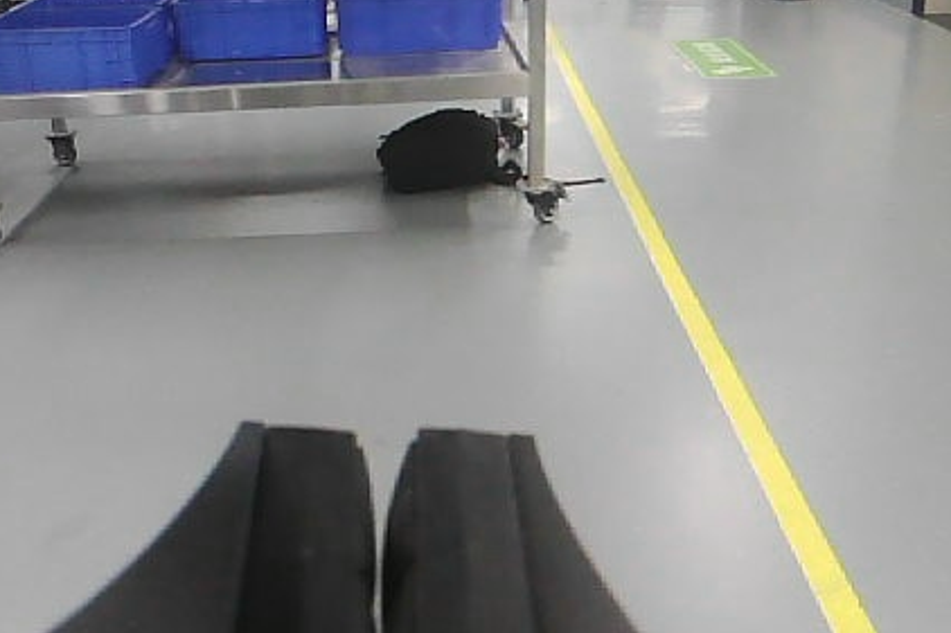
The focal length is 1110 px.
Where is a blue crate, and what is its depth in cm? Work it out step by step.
Pixel: (424, 12)
Opposite edges: (338, 17), (500, 10)
Size in pixels = sqrt((500 - 338)**2 + (17 - 10)**2) = 162 px
Real size ~ 43.0 cm
Distance from the camera = focal length * real size / size in pixels = 1110 * 43.0 / 162 = 294.6 cm
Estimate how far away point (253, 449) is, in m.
0.107
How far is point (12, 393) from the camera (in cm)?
210.4
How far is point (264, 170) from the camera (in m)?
3.326
